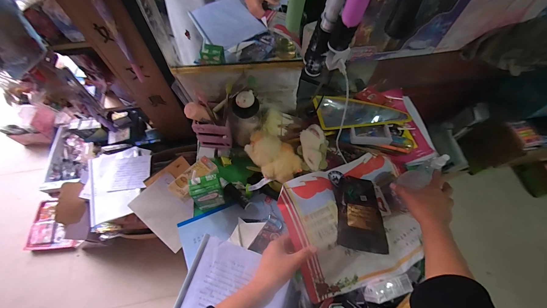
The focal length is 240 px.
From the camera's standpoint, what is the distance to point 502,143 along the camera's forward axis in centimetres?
113.7

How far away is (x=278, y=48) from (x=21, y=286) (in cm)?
161.9

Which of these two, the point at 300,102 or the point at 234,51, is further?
the point at 234,51

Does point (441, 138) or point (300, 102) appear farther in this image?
point (441, 138)

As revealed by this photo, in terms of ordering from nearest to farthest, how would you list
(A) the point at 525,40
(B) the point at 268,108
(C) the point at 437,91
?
(B) the point at 268,108 → (A) the point at 525,40 → (C) the point at 437,91

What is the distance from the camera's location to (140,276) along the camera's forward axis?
1217 millimetres

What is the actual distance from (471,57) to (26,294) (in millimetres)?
2086

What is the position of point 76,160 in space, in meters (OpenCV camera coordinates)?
(-1.108, 0.037, 1.348)

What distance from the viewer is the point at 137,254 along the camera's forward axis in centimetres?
121.4

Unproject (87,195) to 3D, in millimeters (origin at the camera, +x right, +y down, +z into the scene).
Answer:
(-780, 173, 1006)

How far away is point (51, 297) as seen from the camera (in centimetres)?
114.7

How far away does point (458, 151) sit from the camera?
1097 mm

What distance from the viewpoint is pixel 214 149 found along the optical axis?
0.642 metres

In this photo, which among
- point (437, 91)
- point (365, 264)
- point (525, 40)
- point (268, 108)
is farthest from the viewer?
point (437, 91)

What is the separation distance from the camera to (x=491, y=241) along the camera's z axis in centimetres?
131.7

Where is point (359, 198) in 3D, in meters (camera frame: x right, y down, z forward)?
(0.183, 0.096, 0.514)

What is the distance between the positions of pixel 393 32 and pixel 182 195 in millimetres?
737

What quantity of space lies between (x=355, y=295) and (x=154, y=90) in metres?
0.927

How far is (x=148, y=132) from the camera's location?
1.137 m

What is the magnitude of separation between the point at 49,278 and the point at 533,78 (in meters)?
2.347

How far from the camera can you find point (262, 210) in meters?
0.598

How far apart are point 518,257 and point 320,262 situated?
1.475 metres

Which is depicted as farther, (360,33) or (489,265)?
(489,265)
